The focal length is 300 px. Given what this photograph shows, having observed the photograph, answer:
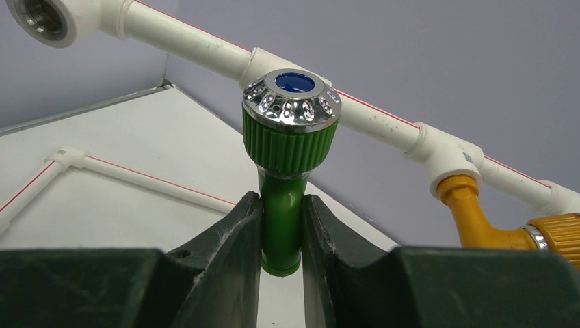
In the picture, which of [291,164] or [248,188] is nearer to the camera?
[291,164]

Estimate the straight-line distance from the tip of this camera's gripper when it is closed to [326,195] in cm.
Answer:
63.7

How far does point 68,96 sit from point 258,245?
2.425ft

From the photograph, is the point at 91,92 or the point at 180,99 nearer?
the point at 91,92

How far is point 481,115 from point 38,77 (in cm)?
86.3

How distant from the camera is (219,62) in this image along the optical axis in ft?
0.69

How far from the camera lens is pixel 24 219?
0.43 meters

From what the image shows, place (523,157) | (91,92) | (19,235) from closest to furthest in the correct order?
(19,235) → (523,157) → (91,92)

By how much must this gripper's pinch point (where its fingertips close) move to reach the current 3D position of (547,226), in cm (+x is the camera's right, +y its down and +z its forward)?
(15.4, 1.9, 2.1)

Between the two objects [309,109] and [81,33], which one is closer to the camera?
[309,109]

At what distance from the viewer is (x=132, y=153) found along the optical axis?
61.0 centimetres

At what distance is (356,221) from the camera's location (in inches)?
29.20

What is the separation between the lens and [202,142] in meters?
0.73

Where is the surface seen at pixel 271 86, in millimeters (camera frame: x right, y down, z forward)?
(-6, -28, 108)

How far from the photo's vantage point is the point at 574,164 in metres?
0.52

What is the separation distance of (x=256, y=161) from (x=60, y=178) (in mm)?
544

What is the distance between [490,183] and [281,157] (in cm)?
23.2

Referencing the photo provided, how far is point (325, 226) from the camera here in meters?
0.10

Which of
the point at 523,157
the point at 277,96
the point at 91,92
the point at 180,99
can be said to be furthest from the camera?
the point at 180,99

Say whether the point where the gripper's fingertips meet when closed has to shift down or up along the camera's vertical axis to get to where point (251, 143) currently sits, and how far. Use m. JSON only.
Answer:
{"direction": "up", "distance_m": 0.026}

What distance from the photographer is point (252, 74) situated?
0.690 feet

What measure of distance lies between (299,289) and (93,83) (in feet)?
2.15

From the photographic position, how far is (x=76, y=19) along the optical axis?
175mm

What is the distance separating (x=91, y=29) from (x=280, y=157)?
17.0 centimetres

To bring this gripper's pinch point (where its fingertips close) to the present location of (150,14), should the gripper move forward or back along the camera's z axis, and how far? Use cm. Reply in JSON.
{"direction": "forward", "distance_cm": 5.0}

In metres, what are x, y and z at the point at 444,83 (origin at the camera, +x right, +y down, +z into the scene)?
(0.302, -0.151, 0.562)

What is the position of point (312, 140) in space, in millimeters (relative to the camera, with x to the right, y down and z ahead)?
(9, -8, 107)
